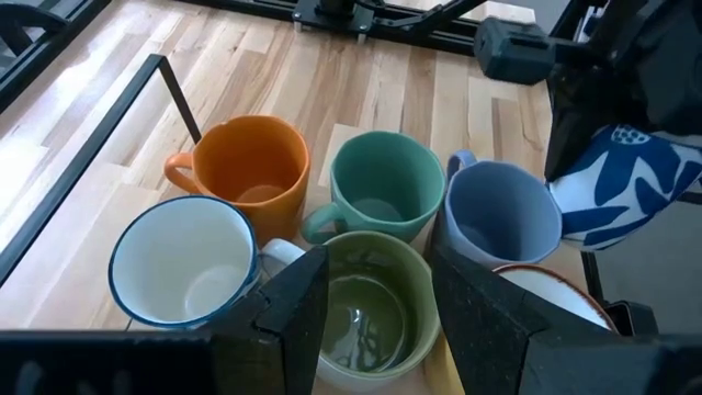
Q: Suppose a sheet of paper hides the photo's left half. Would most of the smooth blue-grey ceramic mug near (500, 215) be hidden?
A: no
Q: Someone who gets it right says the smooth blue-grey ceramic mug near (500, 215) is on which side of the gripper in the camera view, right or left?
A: right
